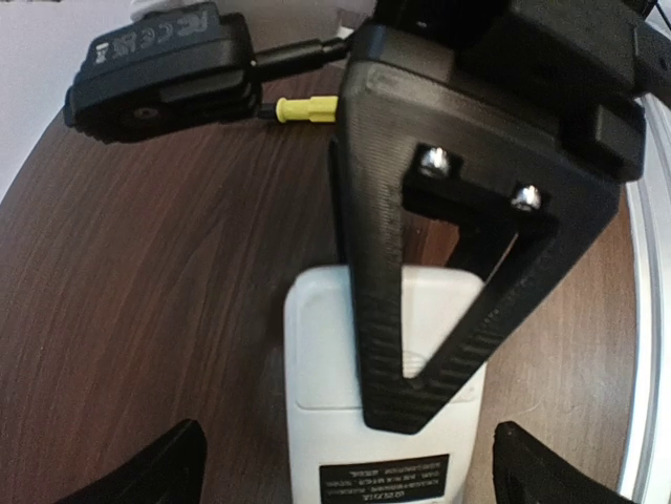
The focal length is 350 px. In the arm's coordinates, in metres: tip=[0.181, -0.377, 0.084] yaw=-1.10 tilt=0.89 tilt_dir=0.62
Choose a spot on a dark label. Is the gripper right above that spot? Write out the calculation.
Dark label: pixel (409, 480)
Spot straight below the gripper: (348, 445)
Offset right in the image: about 0.018 m
Offset up in the image: about -0.010 m
Image right, in the arm's axes = (cos(yaw), sin(yaw)) = (cos(-1.10), sin(-1.10)) = (0.454, -0.891)
Image up, in the arm's axes = (-sin(yaw), cos(yaw)) = (0.891, 0.454)
Move = offset right * image right + offset up * image up = 0.018 * (0.454, -0.891) + (-0.010) * (0.891, 0.454) = (-0.001, -0.021) m
Target = tip + move = (0.181, -0.377) + (-0.001, -0.021) = (0.180, -0.398) m
Distance to move = sqrt((-0.001)^2 + (-0.021)^2) = 0.021 m
Lined up (within 0.02 m)? 0.021 >= 0.02, so no
